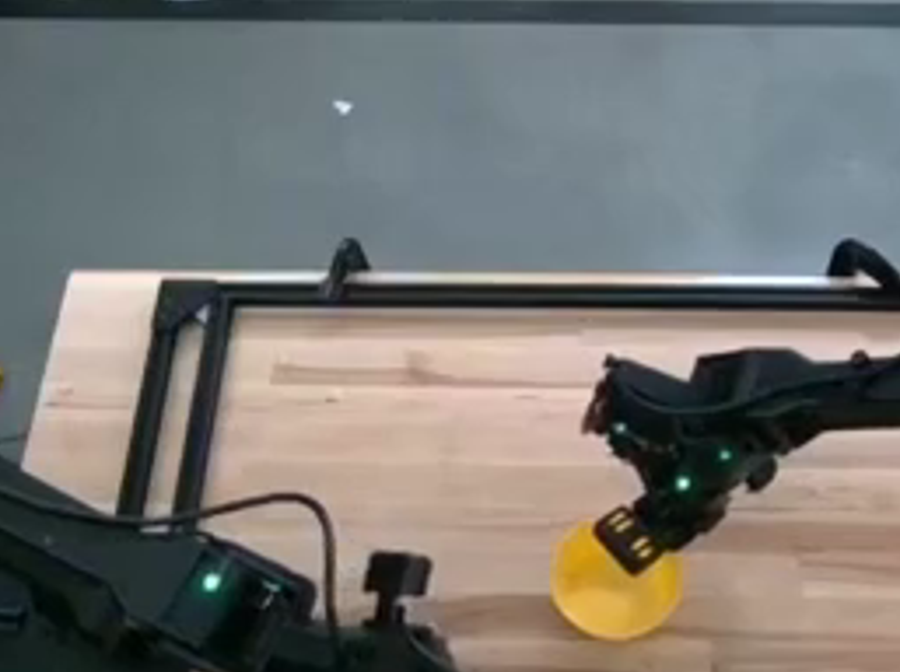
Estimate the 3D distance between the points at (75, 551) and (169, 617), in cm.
7.0
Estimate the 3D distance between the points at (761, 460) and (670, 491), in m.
0.113
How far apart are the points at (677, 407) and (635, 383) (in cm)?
4.0
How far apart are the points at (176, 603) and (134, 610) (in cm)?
2.4
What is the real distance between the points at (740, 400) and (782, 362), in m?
0.042
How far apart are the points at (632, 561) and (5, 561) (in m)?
0.477
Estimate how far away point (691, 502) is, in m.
0.947
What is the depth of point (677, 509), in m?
0.960
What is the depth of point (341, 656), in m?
0.688
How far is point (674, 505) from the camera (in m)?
0.959
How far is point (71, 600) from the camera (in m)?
0.881
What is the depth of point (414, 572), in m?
0.838
